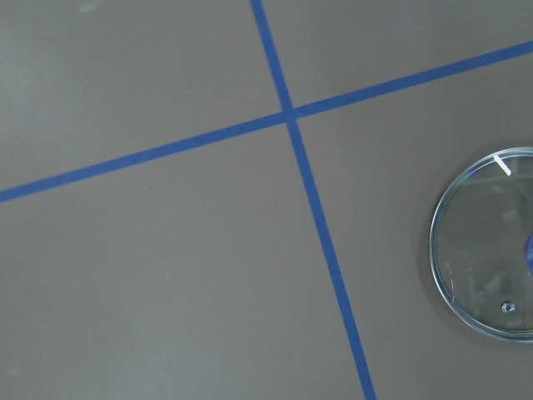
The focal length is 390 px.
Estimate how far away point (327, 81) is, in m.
0.35
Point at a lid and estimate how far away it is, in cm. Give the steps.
Location: (481, 227)
Opposite edges: (481, 159), (481, 332)
Span in pixels = 332 − 159 = 173 px
True span ≈ 15.4 cm
Depth = focal length × true span ÷ span in pixels = 390 × 15.4 ÷ 173 = 34.7 cm
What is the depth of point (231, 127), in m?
0.35
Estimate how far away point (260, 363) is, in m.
0.35
